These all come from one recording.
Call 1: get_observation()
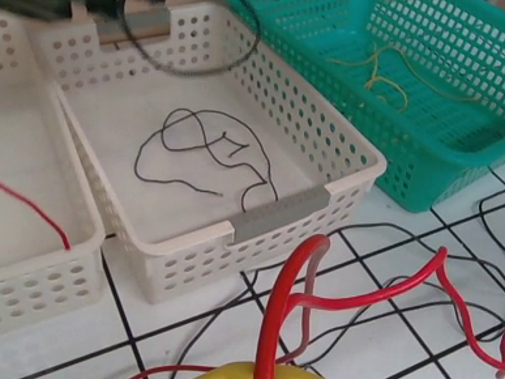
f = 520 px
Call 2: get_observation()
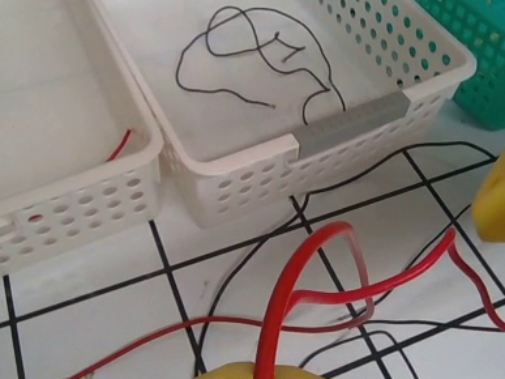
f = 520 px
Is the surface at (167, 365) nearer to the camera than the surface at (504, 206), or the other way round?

surface at (504, 206)

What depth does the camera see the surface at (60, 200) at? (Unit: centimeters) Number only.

28.7

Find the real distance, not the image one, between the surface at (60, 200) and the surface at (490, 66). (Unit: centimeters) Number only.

29.8

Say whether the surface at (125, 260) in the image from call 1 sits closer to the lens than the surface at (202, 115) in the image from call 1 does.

yes

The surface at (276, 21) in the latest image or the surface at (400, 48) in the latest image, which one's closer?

surface at (400, 48) in the latest image

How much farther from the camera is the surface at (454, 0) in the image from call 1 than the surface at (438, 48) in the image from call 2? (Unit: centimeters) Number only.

24.4

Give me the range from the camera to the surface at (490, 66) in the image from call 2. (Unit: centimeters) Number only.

36.3

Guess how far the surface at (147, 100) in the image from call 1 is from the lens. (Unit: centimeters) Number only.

56.1

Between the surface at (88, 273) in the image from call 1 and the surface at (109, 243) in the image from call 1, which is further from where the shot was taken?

surface at (109, 243) in the image from call 1

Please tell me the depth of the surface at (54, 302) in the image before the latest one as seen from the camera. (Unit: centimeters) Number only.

34.9

